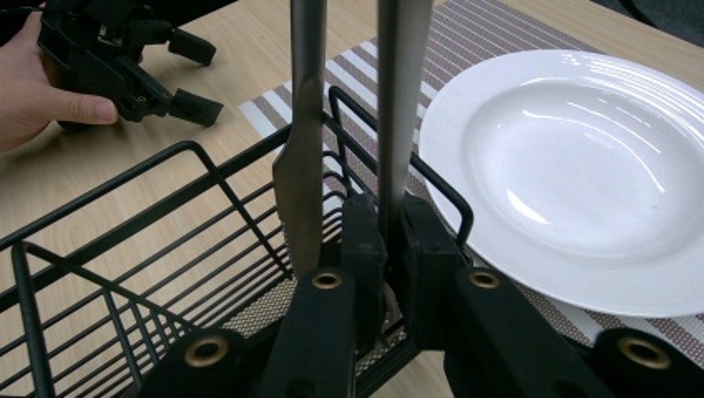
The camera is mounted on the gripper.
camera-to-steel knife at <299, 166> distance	125 millimetres
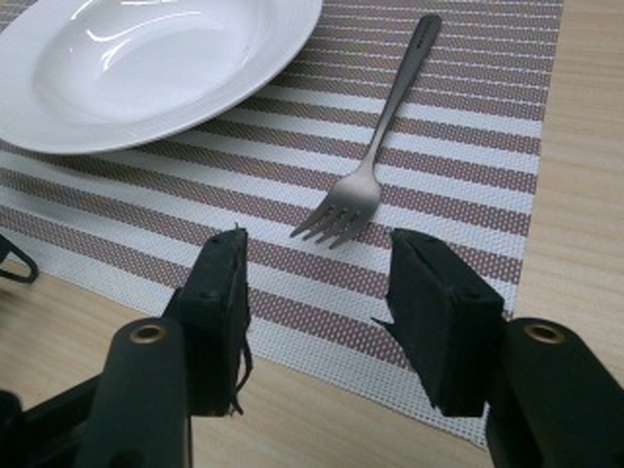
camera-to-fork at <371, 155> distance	204 millimetres
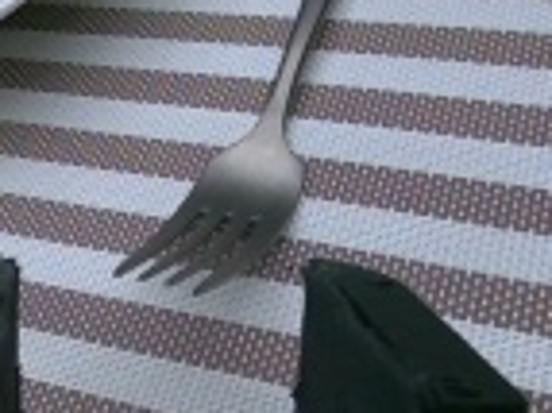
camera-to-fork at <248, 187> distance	190 millimetres
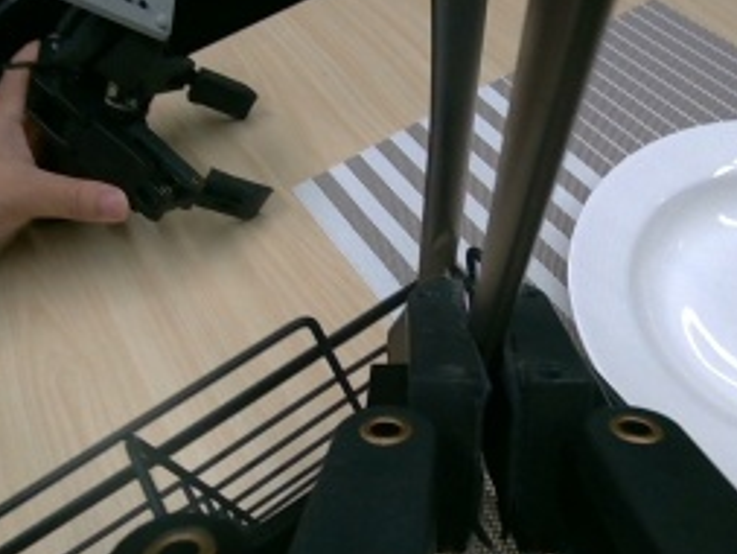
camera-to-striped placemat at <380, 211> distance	373 millimetres
